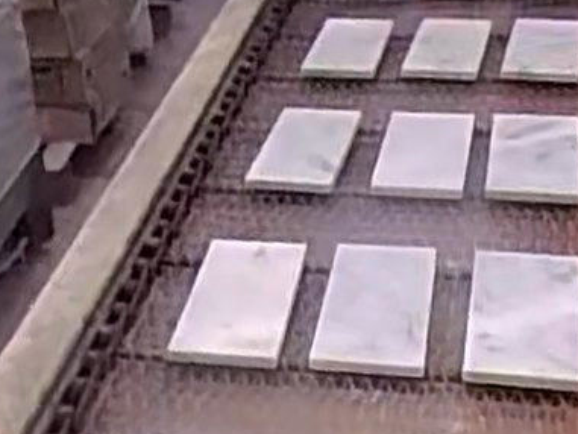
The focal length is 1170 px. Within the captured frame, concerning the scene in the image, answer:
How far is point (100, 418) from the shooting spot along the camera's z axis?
77.5cm

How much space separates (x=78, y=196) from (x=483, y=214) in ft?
6.180

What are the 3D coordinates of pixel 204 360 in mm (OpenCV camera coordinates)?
(-60, 102, 824)

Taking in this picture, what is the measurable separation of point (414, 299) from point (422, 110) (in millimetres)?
369

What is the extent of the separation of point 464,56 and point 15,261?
1573 millimetres

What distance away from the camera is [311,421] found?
780mm

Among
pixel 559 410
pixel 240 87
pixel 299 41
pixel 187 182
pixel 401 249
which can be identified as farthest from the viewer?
pixel 299 41

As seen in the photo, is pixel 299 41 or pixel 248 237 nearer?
pixel 248 237

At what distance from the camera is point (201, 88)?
1.301 m

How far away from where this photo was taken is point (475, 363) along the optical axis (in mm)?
814

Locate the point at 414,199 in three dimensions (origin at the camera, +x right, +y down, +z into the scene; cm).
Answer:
(11.0, -1.5, 104.7)

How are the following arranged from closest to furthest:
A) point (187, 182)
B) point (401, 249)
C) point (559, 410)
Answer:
point (559, 410), point (401, 249), point (187, 182)

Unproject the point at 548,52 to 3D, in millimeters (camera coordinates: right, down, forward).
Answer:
(282, -179, 1326)

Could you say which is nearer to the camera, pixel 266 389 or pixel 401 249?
pixel 266 389

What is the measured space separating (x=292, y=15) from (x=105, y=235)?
0.543 metres

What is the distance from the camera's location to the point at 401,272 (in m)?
0.915

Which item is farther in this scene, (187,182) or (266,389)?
(187,182)

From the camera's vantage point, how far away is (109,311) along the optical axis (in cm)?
88.4

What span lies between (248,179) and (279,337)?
0.260 meters

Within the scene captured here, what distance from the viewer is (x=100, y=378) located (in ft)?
2.677

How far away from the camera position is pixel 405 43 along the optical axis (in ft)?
4.525

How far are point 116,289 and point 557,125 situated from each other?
18.57 inches

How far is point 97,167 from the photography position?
292.5 cm
